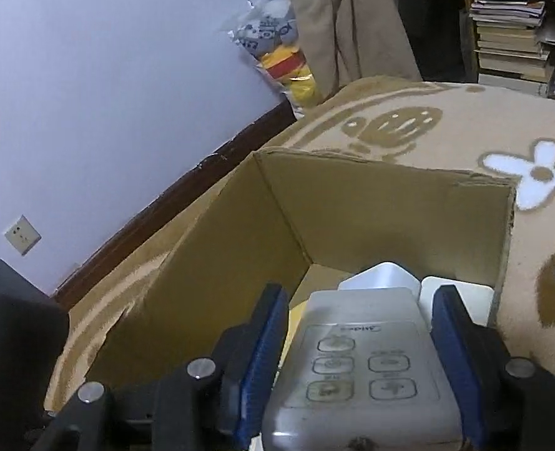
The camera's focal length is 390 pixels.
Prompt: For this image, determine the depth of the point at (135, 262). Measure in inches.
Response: 15.9 inches.

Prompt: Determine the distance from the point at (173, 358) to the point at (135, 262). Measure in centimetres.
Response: 23.8 centimetres.

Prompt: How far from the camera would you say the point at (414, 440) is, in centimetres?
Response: 7.9 centimetres.

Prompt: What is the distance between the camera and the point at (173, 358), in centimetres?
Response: 19.0 centimetres.

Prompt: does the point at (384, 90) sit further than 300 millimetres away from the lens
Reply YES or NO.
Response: YES.

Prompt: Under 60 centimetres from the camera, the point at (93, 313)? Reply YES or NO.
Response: YES.

